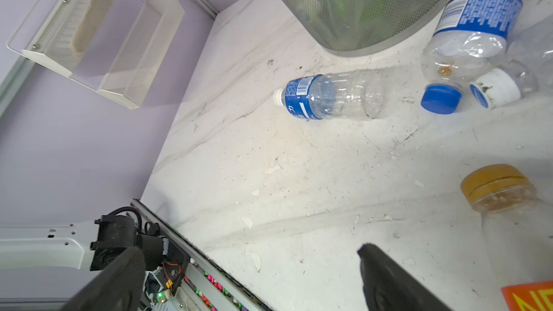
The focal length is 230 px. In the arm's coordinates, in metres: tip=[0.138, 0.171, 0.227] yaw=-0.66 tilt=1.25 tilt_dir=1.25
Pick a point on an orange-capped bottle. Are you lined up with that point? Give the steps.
Orange-capped bottle: pixel (519, 252)
Spot straight below the gripper: (406, 284)
Error right in the image: about 0.087 m
Error up in the image: about 0.015 m
Image right, in the arm's axes = (cos(yaw), sin(yaw)) = (cos(-0.66), sin(-0.66)) = (0.790, -0.613)
Image up, in the arm's axes = (-sin(yaw), cos(yaw)) = (0.613, 0.790)
Move = error right * image right + error up * image up = 0.087 * (0.790, -0.613) + 0.015 * (0.613, 0.790) = (0.078, -0.041) m
Goal = tip + move = (0.138, 0.171) + (0.078, -0.041) = (0.216, 0.130) m
Distance to move = sqrt(0.078^2 + (-0.041)^2) = 0.088 m
Lined up (within 0.02 m)? 0.088 >= 0.02, so no
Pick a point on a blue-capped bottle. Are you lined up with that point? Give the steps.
Blue-capped bottle: pixel (467, 45)
Spot straight below the gripper: (406, 284)
Error right in the image: about 0.135 m
Error up in the image: about 0.175 m
Image right, in the arm's axes = (cos(yaw), sin(yaw)) = (cos(-0.66), sin(-0.66)) = (0.790, -0.613)
Image up, in the arm's axes = (-sin(yaw), cos(yaw)) = (0.613, 0.790)
Move = error right * image right + error up * image up = 0.135 * (0.790, -0.613) + 0.175 * (0.613, 0.790) = (0.214, 0.055) m
Goal = tip + move = (0.138, 0.171) + (0.214, 0.055) = (0.352, 0.226) m
Distance to move = sqrt(0.214^2 + 0.055^2) = 0.221 m
Lined up (within 0.02 m)? 0.221 >= 0.02, so no
